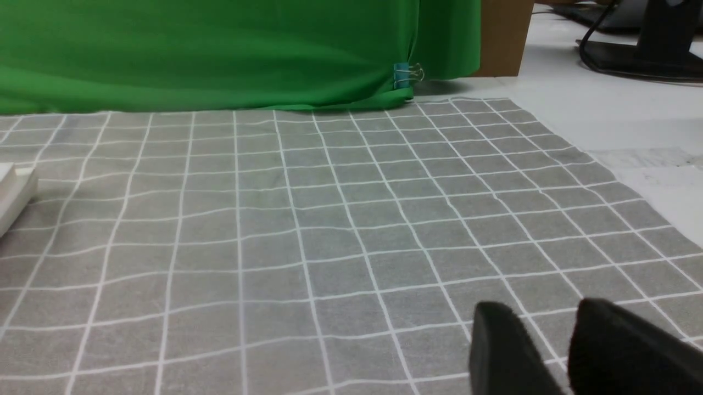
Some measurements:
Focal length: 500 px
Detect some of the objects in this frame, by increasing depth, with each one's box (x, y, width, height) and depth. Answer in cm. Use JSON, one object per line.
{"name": "gray grid cloth", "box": [0, 98, 703, 297], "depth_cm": 36.8}
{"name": "white plastic object", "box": [0, 162, 38, 74], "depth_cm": 38.7}
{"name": "green cloth", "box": [0, 0, 479, 114], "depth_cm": 54.9}
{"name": "blue clip", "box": [393, 63, 18, 26], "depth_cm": 60.5}
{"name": "brown cardboard box", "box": [471, 0, 63, 77], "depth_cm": 68.5}
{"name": "black monitor stand", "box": [582, 0, 121, 80], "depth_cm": 74.6}

